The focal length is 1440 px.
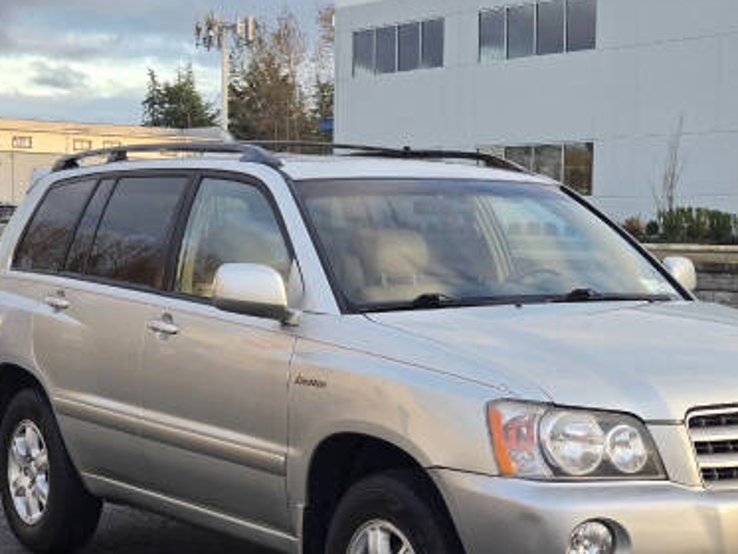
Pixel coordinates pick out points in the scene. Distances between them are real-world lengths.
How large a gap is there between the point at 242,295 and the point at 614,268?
1.61 metres

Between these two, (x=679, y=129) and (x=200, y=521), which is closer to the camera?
(x=200, y=521)

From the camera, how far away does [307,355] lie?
490 cm

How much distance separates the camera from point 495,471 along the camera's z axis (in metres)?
4.07

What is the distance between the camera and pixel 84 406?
6.19m

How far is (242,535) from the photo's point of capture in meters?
5.32

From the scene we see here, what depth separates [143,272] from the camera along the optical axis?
19.9ft

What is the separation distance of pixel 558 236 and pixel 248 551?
2.22 meters

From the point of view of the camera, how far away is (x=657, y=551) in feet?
12.8

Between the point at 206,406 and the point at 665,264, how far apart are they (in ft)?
6.65

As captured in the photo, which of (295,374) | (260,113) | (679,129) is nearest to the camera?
(295,374)

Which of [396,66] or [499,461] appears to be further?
[396,66]

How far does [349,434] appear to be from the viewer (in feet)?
15.4

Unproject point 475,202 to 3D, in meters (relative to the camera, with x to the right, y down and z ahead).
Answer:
(0.42, -0.29, 5.70)

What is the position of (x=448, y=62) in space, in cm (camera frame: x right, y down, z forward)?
(229, -618, 4195)

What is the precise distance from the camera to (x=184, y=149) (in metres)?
6.16

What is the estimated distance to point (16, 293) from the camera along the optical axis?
22.8 ft

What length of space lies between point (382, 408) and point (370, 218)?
1.08m

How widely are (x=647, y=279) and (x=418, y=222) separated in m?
0.99

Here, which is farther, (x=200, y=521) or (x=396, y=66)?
(x=396, y=66)

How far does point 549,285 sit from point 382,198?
713mm

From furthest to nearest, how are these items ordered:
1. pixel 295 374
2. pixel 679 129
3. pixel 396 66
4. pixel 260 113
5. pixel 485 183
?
pixel 260 113, pixel 396 66, pixel 679 129, pixel 485 183, pixel 295 374

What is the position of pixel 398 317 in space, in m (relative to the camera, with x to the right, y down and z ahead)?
(0.10, 0.14, 4.82)
